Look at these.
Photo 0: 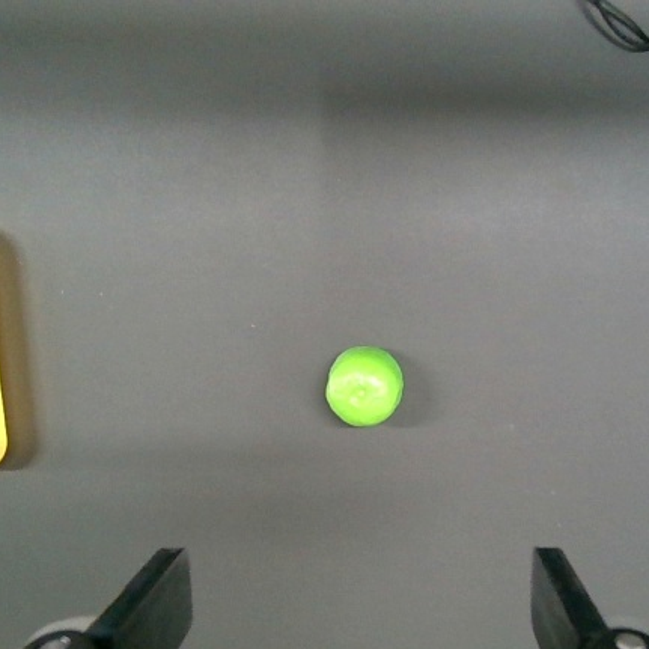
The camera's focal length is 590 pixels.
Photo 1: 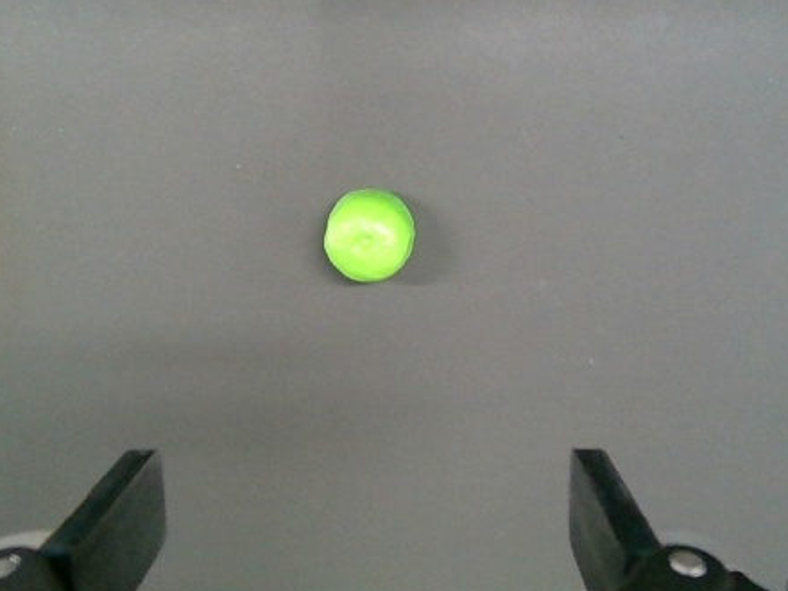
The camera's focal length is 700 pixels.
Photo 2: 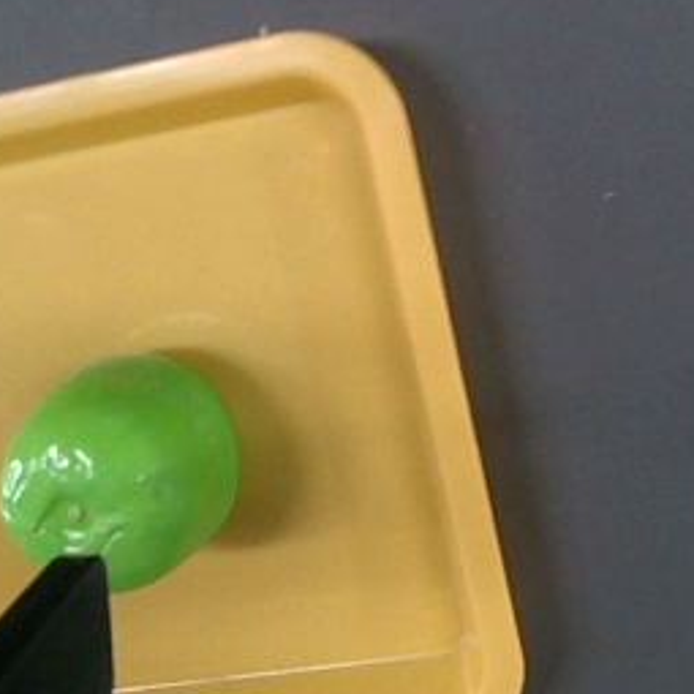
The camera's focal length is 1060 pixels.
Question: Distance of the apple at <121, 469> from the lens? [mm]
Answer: Approximately 335 millimeters

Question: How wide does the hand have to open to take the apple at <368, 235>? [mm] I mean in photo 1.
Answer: Approximately 72 millimeters

